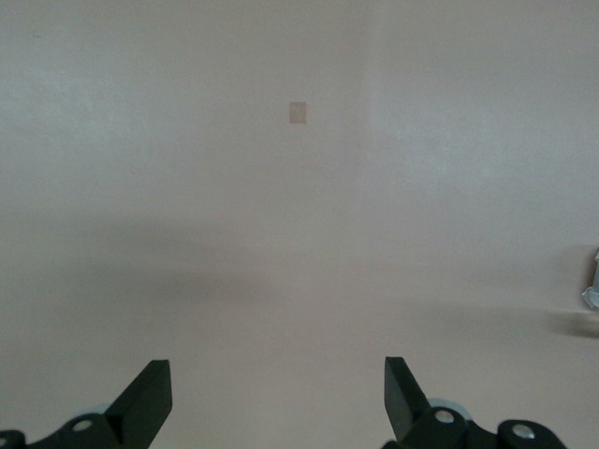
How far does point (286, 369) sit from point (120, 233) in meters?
0.323

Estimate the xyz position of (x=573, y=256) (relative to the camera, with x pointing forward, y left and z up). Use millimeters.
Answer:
(545, -410, -43)

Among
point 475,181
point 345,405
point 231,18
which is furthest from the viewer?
point 345,405

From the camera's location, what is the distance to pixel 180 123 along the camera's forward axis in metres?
0.506

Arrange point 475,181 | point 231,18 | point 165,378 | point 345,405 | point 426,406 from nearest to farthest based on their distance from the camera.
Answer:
point 426,406 < point 165,378 < point 231,18 < point 475,181 < point 345,405

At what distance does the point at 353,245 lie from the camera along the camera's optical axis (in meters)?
0.535

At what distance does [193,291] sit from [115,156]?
223 millimetres

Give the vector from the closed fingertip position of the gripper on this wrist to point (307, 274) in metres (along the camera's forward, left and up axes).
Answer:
(0.376, -0.018, -0.006)

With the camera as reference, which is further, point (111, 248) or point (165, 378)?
point (111, 248)

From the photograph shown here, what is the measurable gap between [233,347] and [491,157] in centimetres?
47.6

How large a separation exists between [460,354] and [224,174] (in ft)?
1.490

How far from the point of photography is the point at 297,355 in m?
0.559

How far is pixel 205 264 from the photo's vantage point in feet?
1.758

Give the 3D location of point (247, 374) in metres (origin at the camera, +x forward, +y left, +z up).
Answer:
(0.562, 0.085, -0.227)

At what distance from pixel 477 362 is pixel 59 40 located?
30.22 inches

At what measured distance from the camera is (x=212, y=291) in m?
0.542

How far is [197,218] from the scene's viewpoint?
1.725ft

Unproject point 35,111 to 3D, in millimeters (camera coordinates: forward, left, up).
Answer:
(500, 372, 163)

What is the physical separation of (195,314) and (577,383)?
2.012ft

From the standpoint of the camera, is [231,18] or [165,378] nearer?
[165,378]

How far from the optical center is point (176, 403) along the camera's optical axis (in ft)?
1.861

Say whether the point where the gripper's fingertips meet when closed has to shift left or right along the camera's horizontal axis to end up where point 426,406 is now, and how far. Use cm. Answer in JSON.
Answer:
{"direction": "right", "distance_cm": 4.9}

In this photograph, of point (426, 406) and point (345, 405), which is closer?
point (426, 406)

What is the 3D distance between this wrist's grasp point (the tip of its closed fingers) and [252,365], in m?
0.428

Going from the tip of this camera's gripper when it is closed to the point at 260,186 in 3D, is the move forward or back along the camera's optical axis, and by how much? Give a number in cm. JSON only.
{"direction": "forward", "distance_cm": 35.6}

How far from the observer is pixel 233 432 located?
57.6cm

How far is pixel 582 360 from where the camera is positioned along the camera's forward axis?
22.39 inches
